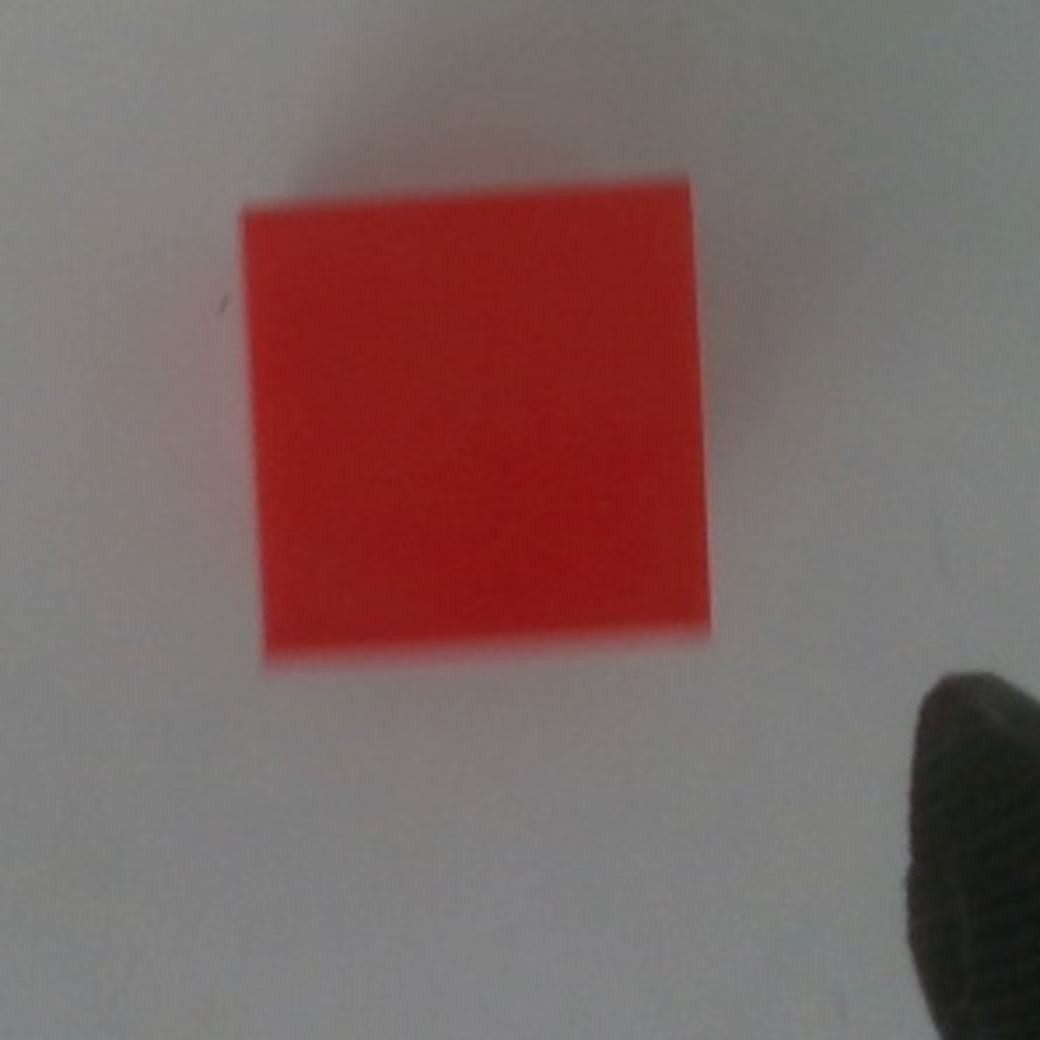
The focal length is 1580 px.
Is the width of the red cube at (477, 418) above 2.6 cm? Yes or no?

yes

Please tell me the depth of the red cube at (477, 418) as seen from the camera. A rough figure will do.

17 cm

